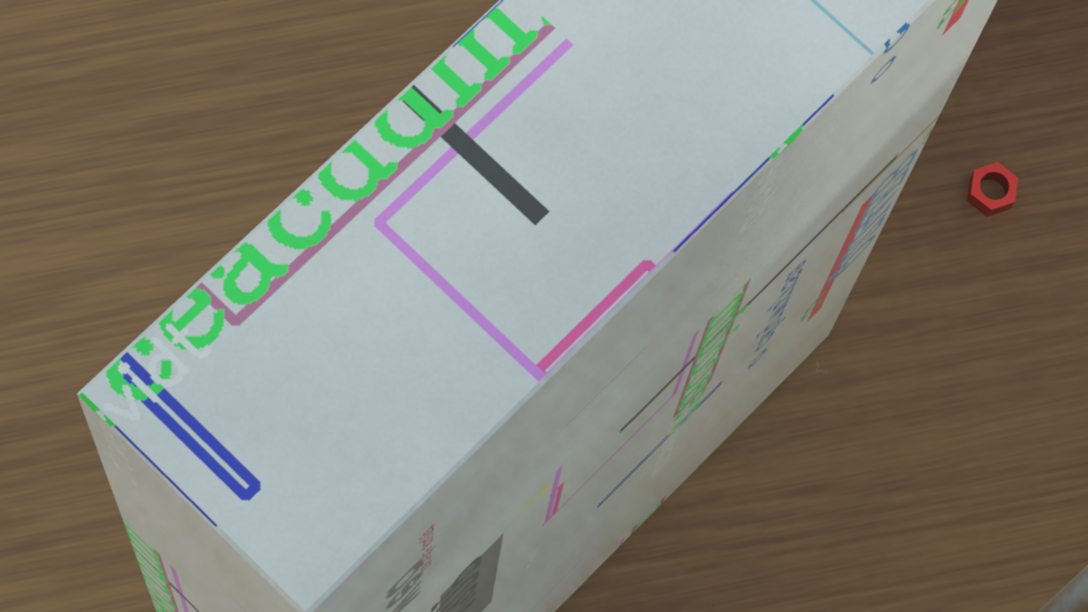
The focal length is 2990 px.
distance from camera to the nut @ <998, 176>? Tell me briefly.
86.2 centimetres or so.

Please identify which of the surface at <506, 269> and the surface at <1024, 178> is nearest the camera. Answer in a sentence.
It's the surface at <506, 269>.

For this photo, is the surface at <19, 166> or the surface at <667, 16> closer to the camera? Answer in a sentence.
The surface at <667, 16> is closer to the camera.

